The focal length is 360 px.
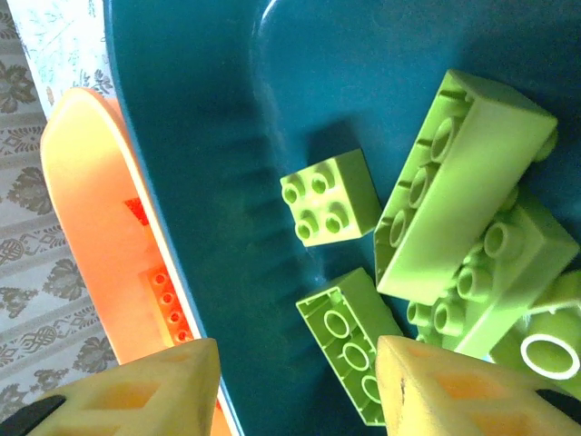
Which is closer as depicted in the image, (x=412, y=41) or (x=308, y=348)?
(x=412, y=41)

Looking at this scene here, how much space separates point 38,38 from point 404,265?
1.428ft

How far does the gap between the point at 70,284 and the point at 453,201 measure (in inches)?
23.85

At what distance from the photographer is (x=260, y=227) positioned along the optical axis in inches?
6.58

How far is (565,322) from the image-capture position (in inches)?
3.65

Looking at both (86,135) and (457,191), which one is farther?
(86,135)

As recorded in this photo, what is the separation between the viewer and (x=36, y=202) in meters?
0.499

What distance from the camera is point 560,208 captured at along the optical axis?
0.337ft

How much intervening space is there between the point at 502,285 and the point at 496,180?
0.029m

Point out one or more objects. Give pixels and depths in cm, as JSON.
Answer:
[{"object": "teal dish", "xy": [200, 136], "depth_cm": 15.0}, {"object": "lime bricks", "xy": [458, 191], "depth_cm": 8.9}]

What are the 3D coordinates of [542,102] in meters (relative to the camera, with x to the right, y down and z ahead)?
(0.070, -0.032, 0.098)

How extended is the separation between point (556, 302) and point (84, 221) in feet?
0.941

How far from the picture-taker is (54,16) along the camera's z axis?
0.316 metres

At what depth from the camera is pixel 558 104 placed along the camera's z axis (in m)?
0.096

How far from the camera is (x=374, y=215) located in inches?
5.46

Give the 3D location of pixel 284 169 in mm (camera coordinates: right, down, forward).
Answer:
(-4, -23, 171)

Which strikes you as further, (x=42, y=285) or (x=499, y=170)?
(x=42, y=285)

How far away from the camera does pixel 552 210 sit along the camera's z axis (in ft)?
0.341
